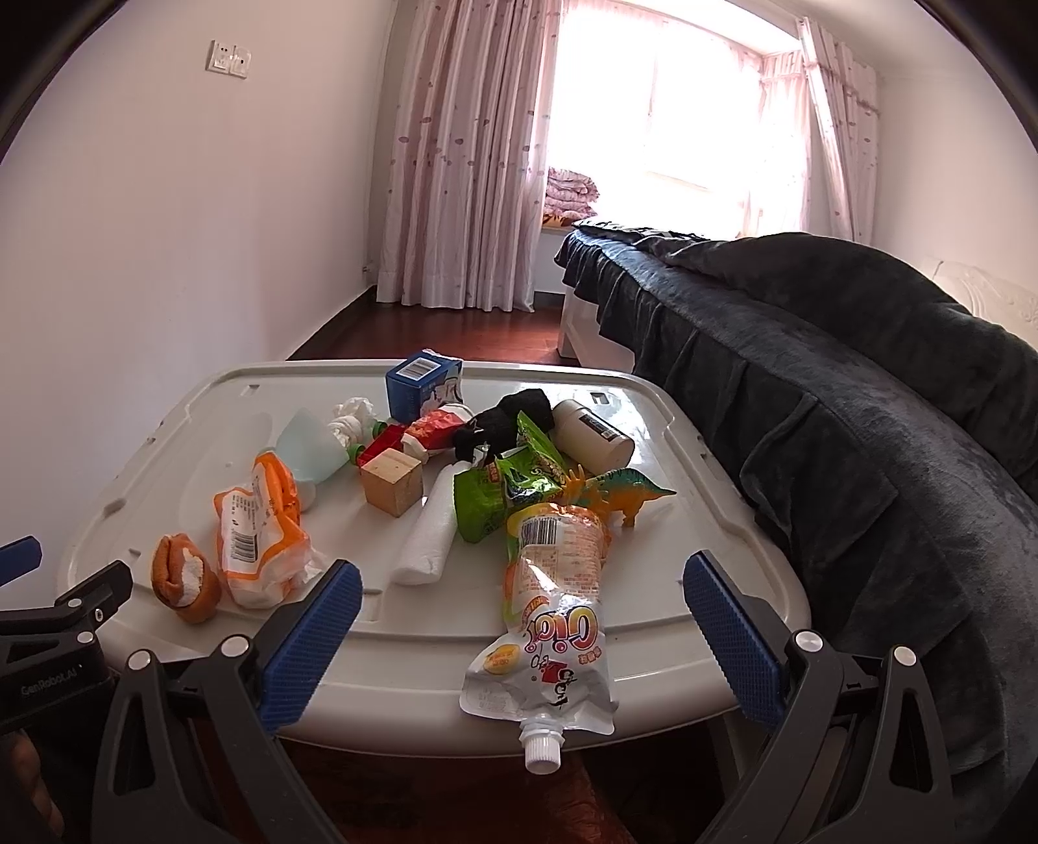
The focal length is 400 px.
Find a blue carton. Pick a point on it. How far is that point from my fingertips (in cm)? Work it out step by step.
Where the fingertips would meet: at (526, 560), depth ≈ 12.9 cm
Blue carton: at (422, 384), depth ≈ 36.5 cm
Forward = object depth - fingertip depth = 36.5 - 12.9 = 23.6 cm
Right of the fingertips ≈ -9.6 cm
Down from the fingertips ≈ -9.9 cm
Straight-line distance = √(forward² + right² + down²) = √(23.6² + (-9.6)² + (-9.9)²) = 27.3 cm
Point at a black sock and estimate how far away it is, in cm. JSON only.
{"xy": [506, 416], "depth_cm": 34.4}
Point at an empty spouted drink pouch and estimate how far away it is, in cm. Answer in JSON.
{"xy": [552, 617], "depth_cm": 19.0}
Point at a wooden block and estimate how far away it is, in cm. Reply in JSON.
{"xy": [390, 481], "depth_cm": 27.9}
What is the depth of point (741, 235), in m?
2.25
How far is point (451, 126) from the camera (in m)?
1.38
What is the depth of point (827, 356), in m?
0.32
